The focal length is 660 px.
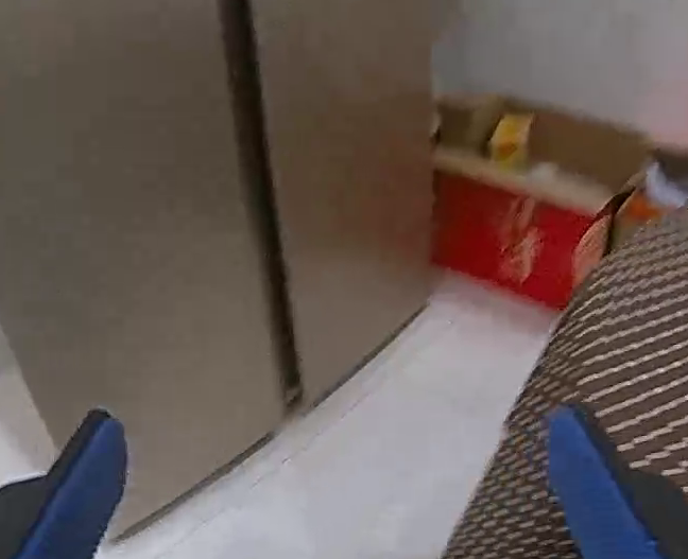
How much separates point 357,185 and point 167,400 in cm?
48.6

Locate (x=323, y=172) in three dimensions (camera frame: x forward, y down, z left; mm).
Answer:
(1048, -172, 33)

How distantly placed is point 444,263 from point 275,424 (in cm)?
64.7

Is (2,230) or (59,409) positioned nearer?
(2,230)

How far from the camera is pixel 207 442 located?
105.8 centimetres

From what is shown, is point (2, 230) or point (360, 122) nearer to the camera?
point (2, 230)

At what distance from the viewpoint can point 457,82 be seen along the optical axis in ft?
5.227

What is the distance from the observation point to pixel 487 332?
1.416m

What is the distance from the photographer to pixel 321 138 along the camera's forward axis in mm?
1020

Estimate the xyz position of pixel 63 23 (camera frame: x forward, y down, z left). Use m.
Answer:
(0.637, -0.280, 0.310)

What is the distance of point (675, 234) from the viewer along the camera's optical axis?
418 millimetres

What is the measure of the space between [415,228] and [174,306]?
1.962 feet

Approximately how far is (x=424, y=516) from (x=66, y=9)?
90.6cm

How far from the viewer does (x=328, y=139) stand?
103.3 cm

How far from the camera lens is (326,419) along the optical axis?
122.5cm

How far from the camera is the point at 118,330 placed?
33.49 inches

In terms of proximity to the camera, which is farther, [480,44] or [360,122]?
[480,44]

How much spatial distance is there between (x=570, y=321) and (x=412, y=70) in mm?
883

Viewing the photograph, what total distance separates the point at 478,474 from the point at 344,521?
0.247 m

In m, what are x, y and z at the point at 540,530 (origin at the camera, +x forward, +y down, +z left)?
(0.326, 0.137, -0.106)

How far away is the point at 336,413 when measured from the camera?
1242mm

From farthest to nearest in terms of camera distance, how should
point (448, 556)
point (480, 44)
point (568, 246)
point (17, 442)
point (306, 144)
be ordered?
point (480, 44) > point (568, 246) > point (17, 442) > point (306, 144) > point (448, 556)

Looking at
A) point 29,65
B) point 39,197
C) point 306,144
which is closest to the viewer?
point 29,65
